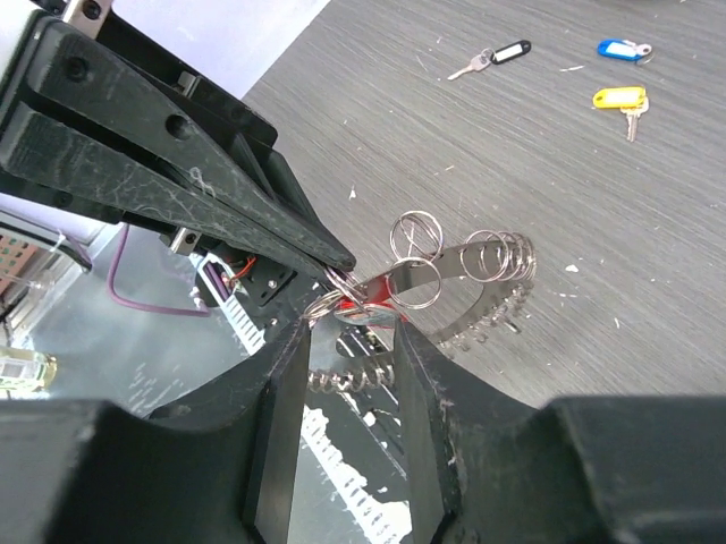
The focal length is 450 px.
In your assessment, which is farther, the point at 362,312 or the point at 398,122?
the point at 398,122

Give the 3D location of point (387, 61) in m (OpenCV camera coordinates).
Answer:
(0.043, -0.307, 0.632)

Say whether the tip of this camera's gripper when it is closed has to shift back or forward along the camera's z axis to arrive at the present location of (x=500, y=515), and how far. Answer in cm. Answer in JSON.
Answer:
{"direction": "back", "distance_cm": 9.9}

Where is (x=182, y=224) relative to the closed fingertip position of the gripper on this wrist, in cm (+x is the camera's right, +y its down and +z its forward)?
(-6.2, -3.7, 1.4)

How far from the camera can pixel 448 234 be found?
0.505 m

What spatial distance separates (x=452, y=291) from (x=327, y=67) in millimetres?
422

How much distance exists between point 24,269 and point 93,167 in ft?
3.032

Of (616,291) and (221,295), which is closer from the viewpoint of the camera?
(616,291)

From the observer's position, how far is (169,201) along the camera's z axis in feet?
0.523

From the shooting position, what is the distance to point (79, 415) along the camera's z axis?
34 mm

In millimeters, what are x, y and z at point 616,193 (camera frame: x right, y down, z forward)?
(257, -83, 438)

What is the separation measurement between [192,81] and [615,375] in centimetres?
39.9

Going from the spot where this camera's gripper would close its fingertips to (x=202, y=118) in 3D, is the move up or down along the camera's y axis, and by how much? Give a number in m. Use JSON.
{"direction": "up", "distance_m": 0.082}

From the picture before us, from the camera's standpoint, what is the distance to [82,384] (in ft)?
2.274

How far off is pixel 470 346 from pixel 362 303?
11.76 inches

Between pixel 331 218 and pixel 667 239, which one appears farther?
pixel 331 218

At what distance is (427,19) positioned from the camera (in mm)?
624

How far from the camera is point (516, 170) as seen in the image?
492mm

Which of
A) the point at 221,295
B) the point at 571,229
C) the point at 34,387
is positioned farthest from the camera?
the point at 34,387

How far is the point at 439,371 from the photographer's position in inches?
3.87

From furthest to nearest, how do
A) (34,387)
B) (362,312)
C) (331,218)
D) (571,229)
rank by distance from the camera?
(34,387) → (331,218) → (571,229) → (362,312)

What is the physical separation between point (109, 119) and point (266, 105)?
62.0 cm

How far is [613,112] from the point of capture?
1.526 feet

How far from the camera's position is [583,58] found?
50.0 centimetres

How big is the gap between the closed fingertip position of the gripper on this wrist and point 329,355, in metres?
0.379

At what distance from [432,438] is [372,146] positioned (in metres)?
0.558

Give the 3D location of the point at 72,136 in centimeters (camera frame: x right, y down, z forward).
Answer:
(-9.1, -4.5, 14.1)
